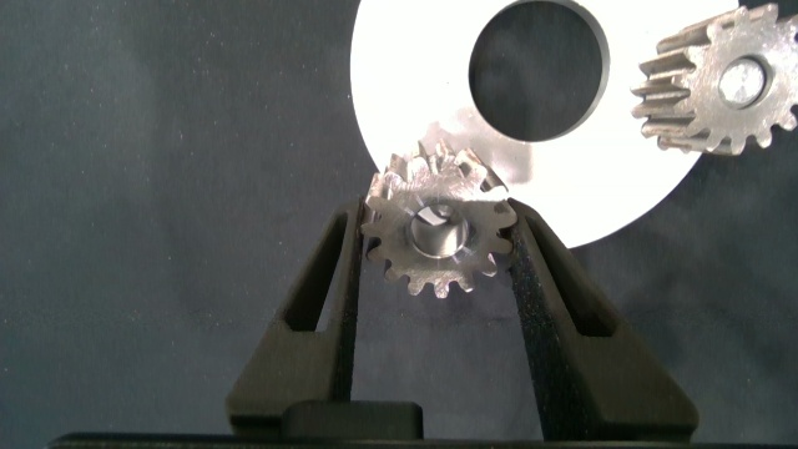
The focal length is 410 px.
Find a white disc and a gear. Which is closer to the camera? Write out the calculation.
White disc: at (594, 175), depth ~ 15.6 cm
Gear: at (442, 212), depth ~ 11.1 cm
Depths: 11.1 < 15.6
Closer: gear
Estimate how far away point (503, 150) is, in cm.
15.5
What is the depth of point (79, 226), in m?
0.180
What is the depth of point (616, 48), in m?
0.144
